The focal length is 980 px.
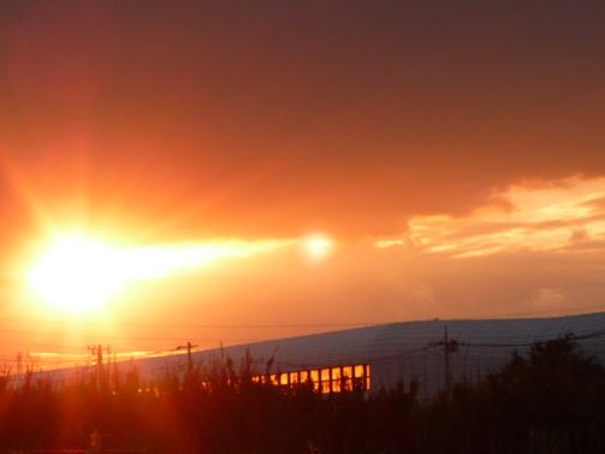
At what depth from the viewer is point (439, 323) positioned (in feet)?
174

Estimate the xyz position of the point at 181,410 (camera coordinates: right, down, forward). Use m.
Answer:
(-2.38, 3.60, 18.94)

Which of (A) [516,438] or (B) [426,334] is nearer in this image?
(A) [516,438]

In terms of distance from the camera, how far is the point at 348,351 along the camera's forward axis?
54088 mm

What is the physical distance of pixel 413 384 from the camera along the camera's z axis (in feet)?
65.4

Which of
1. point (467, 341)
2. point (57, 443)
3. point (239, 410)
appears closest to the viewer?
point (239, 410)

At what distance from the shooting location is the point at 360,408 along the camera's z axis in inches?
737

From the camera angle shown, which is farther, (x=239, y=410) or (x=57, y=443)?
(x=57, y=443)

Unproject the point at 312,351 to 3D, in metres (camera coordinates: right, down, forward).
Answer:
(0.55, 7.31, 57.66)

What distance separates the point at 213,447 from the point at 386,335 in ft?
117

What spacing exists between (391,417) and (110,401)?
6473mm

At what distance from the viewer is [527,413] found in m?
22.8

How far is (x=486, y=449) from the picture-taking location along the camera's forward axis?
65.6 ft

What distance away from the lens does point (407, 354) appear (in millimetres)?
51469

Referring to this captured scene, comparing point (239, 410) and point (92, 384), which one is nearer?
point (239, 410)

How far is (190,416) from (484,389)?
8.98m

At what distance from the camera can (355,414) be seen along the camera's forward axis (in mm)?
18620

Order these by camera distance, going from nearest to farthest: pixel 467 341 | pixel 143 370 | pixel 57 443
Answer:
pixel 57 443, pixel 467 341, pixel 143 370

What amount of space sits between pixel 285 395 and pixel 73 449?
4.81 m

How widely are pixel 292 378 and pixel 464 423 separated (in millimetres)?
3784

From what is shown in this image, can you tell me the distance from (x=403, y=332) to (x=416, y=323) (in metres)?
1.40

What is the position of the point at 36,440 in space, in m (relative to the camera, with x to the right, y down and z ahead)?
(-5.98, 4.81, 21.37)

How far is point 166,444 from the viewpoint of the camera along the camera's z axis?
18.5m
